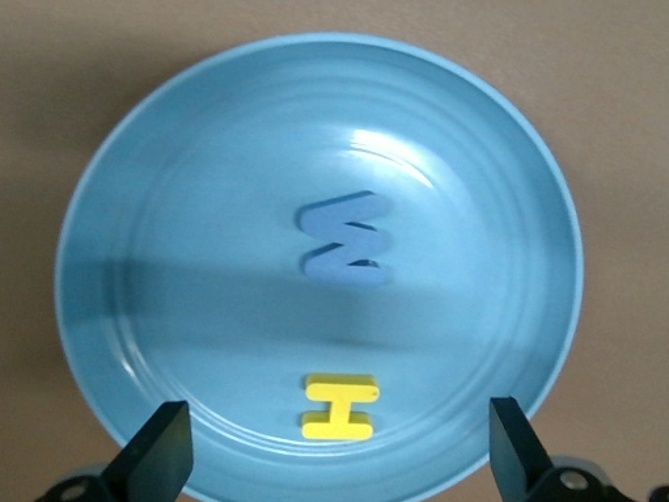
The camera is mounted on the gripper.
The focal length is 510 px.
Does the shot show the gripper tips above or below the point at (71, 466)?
above
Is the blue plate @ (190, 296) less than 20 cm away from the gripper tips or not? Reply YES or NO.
YES
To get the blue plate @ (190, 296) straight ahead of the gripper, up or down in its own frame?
up
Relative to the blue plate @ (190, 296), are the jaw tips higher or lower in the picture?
lower
